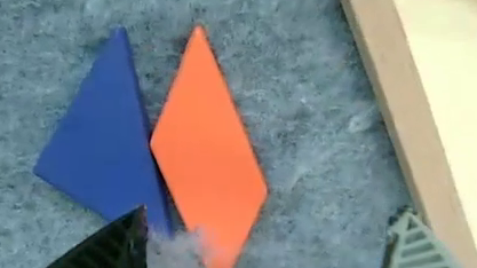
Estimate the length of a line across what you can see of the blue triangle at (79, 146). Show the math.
Physical size ≈ 3.1 cm
Edge pixels: (40, 155), (149, 130)
Apparent size = √((149 − 40)² + (155 − 130)²) = 112 px
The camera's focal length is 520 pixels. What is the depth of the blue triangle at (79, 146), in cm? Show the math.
Distance from the camera = focal length × physical size / apparent size = 520 × 3.1 / 112 = 14.4 cm
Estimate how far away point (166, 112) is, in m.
0.137
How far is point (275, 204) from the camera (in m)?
0.146
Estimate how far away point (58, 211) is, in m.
0.152
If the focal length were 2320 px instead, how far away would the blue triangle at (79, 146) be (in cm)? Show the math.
Distance from the camera = focal length × physical size / apparent size = 2320 × 3.1 / 112 = 64.2 cm
